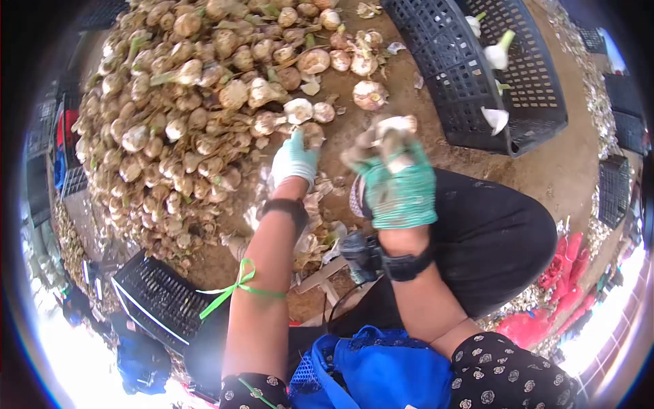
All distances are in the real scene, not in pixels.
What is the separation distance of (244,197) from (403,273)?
43.5 cm

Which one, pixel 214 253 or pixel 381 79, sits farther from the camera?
pixel 214 253

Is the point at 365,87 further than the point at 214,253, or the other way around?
the point at 214,253

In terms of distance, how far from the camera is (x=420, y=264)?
19.7 cm

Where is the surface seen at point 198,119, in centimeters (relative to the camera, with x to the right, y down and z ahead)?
(-27.1, -16.3, 31.3)

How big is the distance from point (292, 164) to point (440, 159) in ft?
1.256

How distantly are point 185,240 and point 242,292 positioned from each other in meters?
0.404

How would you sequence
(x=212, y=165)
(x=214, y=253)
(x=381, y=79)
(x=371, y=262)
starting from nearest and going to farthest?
(x=371, y=262) → (x=212, y=165) → (x=381, y=79) → (x=214, y=253)

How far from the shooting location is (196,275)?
0.590 m

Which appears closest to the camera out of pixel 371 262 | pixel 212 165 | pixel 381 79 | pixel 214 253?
pixel 371 262

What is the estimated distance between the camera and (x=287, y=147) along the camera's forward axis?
33.3 cm

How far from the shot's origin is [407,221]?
19.0cm

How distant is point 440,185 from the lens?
28.3 centimetres

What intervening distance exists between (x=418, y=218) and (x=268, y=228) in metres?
0.187

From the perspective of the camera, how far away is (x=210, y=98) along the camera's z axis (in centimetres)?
31.3

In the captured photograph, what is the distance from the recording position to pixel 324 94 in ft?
1.404

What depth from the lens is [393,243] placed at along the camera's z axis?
0.690 ft

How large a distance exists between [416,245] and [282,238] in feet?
0.555

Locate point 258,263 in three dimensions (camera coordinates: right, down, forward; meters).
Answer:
(-0.098, 0.072, 0.234)

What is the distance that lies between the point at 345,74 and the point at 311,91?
0.293 feet

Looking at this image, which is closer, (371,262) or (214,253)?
(371,262)

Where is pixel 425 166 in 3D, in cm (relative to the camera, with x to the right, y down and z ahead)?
(9.0, -3.9, 20.1)

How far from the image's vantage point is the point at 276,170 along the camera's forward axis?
344 mm
